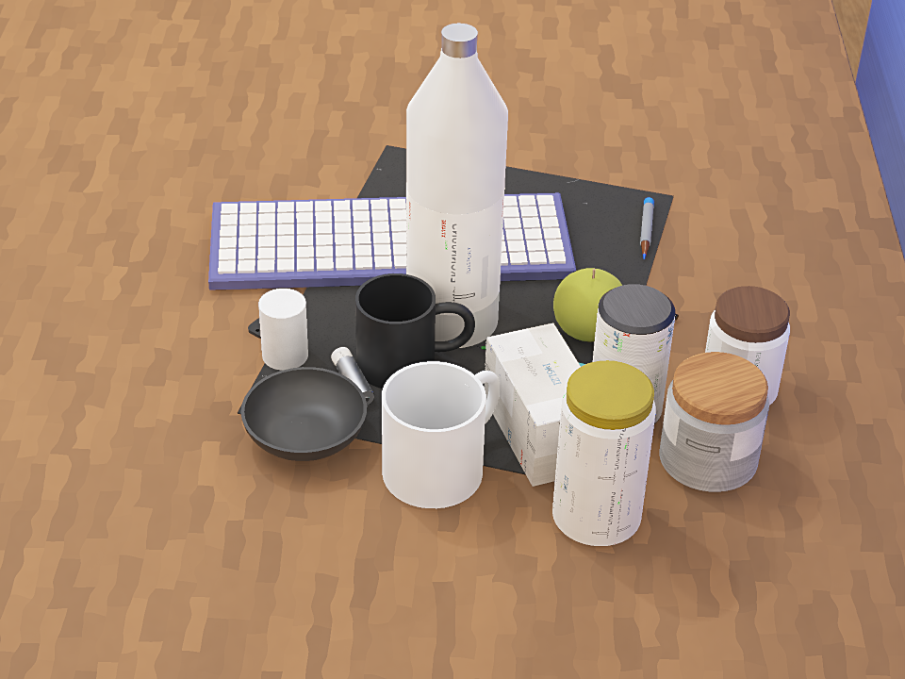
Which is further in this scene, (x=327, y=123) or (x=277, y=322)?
(x=327, y=123)

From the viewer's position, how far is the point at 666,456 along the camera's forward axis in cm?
144.8

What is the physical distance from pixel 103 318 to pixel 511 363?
413 millimetres

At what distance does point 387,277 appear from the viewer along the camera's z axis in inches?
60.38

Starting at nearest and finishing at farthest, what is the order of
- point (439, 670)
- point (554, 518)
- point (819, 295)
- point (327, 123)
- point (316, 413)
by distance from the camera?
point (439, 670)
point (554, 518)
point (316, 413)
point (819, 295)
point (327, 123)

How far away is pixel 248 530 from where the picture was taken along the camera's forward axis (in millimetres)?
1399

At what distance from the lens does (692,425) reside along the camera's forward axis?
1398 millimetres

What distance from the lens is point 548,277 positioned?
165.5 cm

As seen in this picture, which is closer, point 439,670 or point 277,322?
point 439,670

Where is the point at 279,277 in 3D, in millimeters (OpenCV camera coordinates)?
(-167, -60, 1632)

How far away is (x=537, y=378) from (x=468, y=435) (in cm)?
9.6

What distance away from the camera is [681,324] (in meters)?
1.614

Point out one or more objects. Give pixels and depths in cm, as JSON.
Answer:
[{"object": "mug", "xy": [436, 454], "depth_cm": 137.9}, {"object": "keyboard", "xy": [364, 241], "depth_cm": 167.2}]

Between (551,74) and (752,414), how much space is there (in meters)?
0.685

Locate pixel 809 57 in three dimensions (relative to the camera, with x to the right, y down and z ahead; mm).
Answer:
(422, -334, 1995)

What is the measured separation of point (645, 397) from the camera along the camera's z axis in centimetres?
131.4

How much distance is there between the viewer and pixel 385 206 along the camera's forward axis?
67.66 inches

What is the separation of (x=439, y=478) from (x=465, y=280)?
0.213 m
